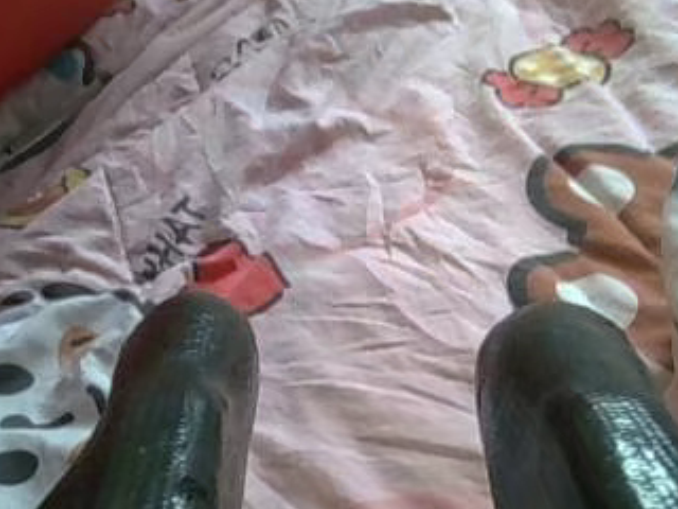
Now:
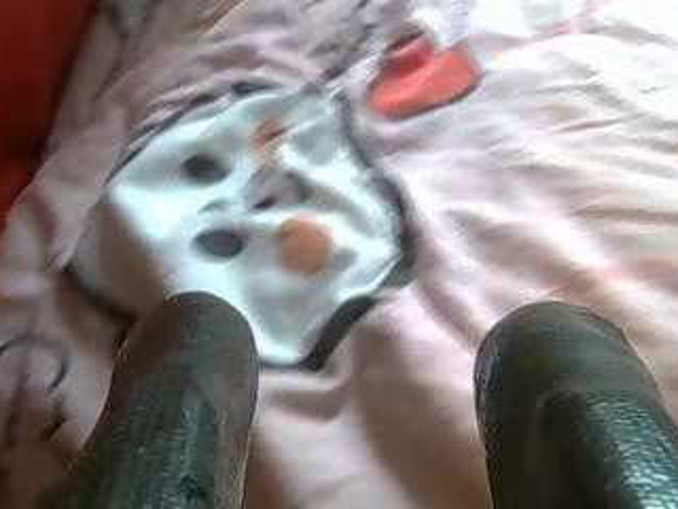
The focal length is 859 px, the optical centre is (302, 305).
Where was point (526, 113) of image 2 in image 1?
[324, 328]
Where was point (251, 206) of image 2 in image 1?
[49, 422]
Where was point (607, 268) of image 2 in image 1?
[383, 501]
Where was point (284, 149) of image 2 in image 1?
[89, 360]
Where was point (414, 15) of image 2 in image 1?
[227, 221]
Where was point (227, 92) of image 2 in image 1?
[38, 294]
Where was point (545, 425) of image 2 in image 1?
on the gripper
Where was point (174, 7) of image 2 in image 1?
[5, 185]
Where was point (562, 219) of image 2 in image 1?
[348, 446]
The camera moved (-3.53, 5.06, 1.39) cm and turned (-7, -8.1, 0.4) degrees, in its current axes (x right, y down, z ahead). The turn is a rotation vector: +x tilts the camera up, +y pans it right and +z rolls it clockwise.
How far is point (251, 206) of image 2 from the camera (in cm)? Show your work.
Match in image 1: (49, 422)
Lens distortion: small
Without the rotation = (49, 422) rotated by (7, 8.1, -0.4) degrees = (179, 316)
Disparity in y = 316 − 206 = 110 px
Pixels from centre = 316 − 305 = 11 px
Depth = (focal length × move down − pixels from centre × move ahead) / disparity = (859 × 5.06 − 11 × 1.39) / 110 = (4346.54 − 15.29) / 110 = 4331.25 / 110 = 39.4 cm
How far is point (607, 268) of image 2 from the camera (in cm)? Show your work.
Match in image 1: (383, 501)
Lens distortion: small
Without the rotation = (383, 501) rotated by (7, 8.1, -0.4) degrees = (506, 395)
Disparity in y = 395 − 268 = 127 px
Pixels from centre = 395 − 305 = 90 px
Depth = (focal length × move down − pixels from centre × move ahead) / disparity = (859 × 5.06 − 90 × 1.39) / 127 = (4346.54 − 125.1) / 127 = 4221.44 / 127 = 33.2 cm
